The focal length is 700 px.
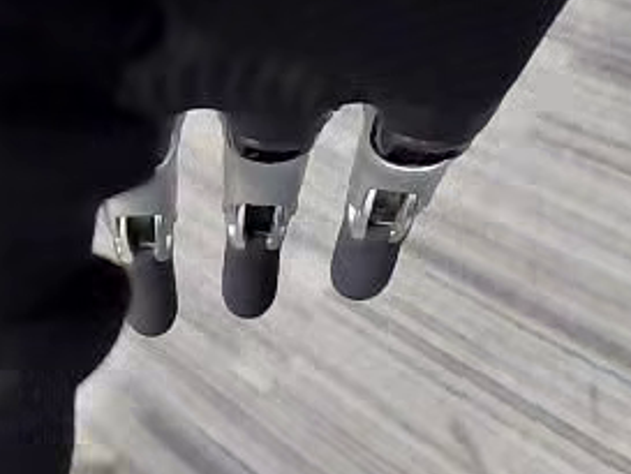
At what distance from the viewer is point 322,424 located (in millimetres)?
680

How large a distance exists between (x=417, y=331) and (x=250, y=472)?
0.746 ft

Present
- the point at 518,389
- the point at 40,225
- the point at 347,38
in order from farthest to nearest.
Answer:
the point at 518,389 > the point at 347,38 > the point at 40,225

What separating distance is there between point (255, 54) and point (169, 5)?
0.016 metres

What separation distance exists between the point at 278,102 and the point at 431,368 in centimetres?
59.1

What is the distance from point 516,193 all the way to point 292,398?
283 millimetres

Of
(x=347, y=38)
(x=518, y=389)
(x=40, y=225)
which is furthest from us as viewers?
(x=518, y=389)

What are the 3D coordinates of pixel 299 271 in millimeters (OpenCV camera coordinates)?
(-18, 36, 729)

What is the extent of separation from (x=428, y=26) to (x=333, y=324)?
628mm

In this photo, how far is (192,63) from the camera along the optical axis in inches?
2.67

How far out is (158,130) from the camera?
66 mm

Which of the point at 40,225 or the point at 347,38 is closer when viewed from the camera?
the point at 40,225

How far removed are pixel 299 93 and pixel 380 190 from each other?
6.3 cm

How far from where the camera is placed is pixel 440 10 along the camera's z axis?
0.080 metres

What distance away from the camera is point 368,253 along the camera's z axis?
16.7 centimetres

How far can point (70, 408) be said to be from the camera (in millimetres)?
64

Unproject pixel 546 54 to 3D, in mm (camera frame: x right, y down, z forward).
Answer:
(193, -151, 667)

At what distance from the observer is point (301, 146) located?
0.463ft

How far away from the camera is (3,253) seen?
51mm

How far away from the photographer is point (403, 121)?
0.108 metres

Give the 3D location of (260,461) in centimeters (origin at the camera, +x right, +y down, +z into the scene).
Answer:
(-5.7, 23.3, 70.1)

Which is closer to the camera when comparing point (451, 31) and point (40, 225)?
point (40, 225)
